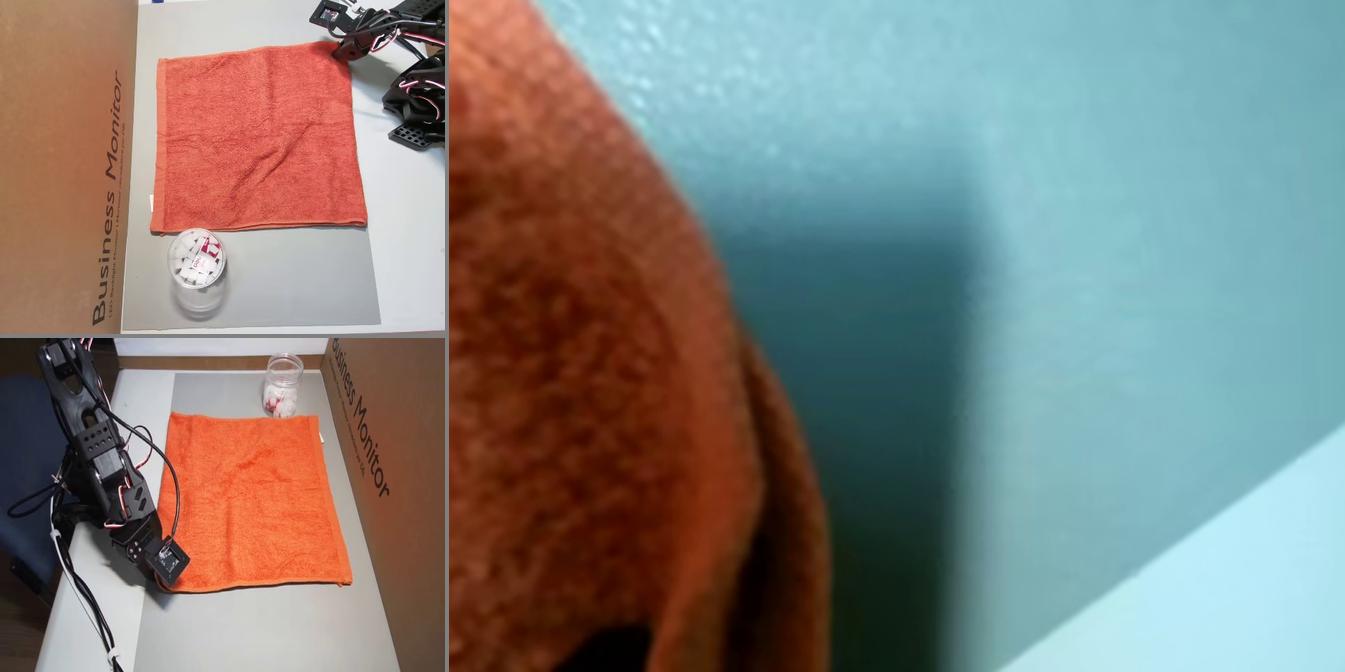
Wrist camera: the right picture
(1) distance camera the spot at column 862, row 504
Solution: 0.138 meters
(2) How far is the spot at column 996, row 229 located from the spot at column 953, row 244?
Solution: 0.004 meters
(3) What's the distance from my viewpoint to the spot at column 996, row 229?
Solution: 0.133 meters
(4) Distance from camera: which is greater, the spot at column 698, row 61 or the spot at column 1177, row 638?
Solution: the spot at column 1177, row 638
(5) How far away from the viewer does the spot at column 998, row 516 sit?
Solution: 0.141 meters
(6) Is distance camera to the spot at column 953, row 244 smaller than 0.063 meters? Return a boolean.
Solution: false
(7) How far away from the viewer does the spot at column 800, row 345 sit?
Solution: 0.132 meters
